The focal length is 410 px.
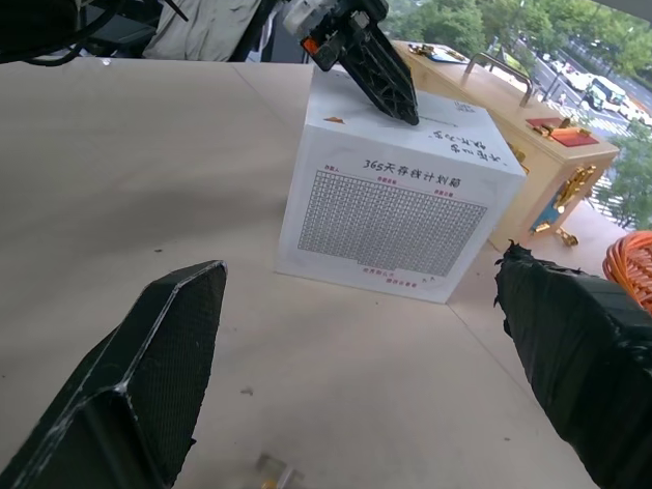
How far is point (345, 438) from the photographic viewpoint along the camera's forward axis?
26.3 cm

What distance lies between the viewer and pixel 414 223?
332 mm

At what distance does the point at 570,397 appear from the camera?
0.241ft

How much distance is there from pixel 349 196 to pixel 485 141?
12.1cm

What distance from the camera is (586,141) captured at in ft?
1.44

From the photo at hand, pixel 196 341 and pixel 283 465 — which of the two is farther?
pixel 283 465

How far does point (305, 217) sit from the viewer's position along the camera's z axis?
0.33 metres

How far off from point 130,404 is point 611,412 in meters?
0.07

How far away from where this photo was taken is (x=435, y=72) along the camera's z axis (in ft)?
1.58

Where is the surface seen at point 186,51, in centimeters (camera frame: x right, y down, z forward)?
(-33.1, -45.8, 96.0)

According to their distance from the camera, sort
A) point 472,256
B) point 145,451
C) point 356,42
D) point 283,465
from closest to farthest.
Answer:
1. point 145,451
2. point 283,465
3. point 356,42
4. point 472,256

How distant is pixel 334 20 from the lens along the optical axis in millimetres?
283

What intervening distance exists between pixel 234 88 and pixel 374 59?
14.53 inches

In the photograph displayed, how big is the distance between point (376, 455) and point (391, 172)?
0.19 m

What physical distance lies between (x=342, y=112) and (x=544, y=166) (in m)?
0.23

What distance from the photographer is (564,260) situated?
1.570ft

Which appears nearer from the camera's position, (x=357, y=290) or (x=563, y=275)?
(x=563, y=275)

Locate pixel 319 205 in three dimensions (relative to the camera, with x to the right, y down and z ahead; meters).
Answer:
(-0.005, -0.030, 0.321)

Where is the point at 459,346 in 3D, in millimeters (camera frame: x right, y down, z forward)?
(112, 86, 343)

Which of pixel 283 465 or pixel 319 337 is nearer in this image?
pixel 283 465

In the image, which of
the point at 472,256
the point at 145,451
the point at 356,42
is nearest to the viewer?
the point at 145,451

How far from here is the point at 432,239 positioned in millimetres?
343

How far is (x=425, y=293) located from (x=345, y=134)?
0.17 m
